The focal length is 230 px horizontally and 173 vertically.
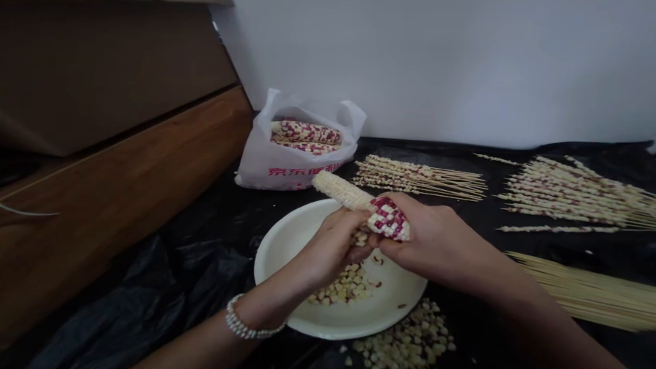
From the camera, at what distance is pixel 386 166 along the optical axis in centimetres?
48.0

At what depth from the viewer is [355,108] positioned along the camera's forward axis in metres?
0.41

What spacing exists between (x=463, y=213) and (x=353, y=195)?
0.27 meters

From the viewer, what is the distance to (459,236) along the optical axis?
184 mm

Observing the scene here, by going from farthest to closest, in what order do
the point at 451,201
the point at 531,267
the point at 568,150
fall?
the point at 568,150 → the point at 451,201 → the point at 531,267

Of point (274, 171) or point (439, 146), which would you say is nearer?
point (274, 171)

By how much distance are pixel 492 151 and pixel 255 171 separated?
541 millimetres

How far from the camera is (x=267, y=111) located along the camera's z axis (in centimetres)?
33.2

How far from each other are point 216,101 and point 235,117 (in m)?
0.07

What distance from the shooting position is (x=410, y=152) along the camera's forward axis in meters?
0.54

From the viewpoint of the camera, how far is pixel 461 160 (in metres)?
0.51

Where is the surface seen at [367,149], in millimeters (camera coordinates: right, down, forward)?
(100, -117, 563)

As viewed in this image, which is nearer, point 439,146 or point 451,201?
point 451,201

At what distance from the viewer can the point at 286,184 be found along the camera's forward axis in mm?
453

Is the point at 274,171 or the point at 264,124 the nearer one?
the point at 264,124

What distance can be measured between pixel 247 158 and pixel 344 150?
17.3cm

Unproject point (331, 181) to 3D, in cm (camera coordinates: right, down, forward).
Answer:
(0.4, -0.5, 27.0)

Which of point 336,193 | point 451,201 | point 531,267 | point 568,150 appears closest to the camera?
point 336,193

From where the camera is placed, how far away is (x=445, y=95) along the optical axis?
1.563 feet

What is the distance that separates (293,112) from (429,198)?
1.285 feet

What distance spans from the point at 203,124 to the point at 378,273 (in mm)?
473

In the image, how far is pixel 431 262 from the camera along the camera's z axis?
0.18 meters

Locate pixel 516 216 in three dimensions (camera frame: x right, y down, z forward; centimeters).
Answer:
(32.6, 7.3, 38.1)
